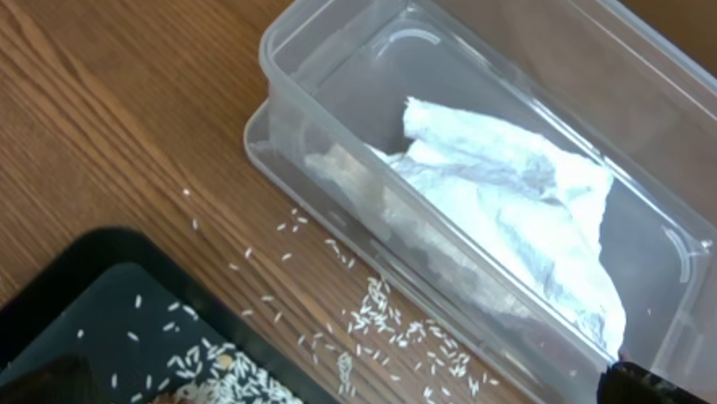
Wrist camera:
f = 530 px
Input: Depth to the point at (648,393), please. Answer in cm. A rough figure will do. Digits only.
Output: 8
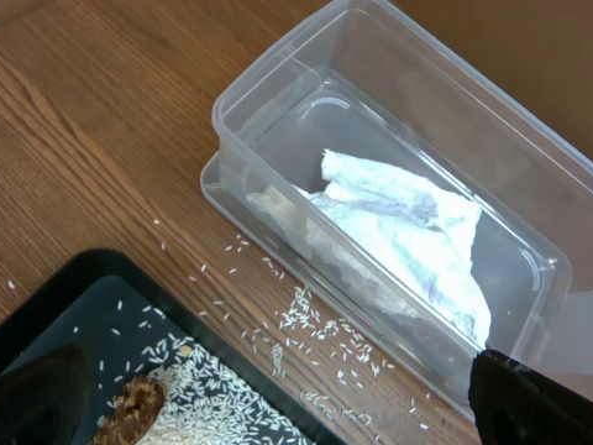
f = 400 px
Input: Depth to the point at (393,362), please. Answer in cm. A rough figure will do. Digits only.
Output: 33
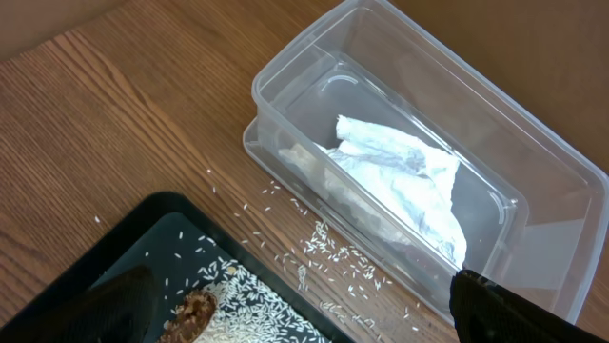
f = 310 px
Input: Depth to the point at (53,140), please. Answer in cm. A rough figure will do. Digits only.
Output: 30
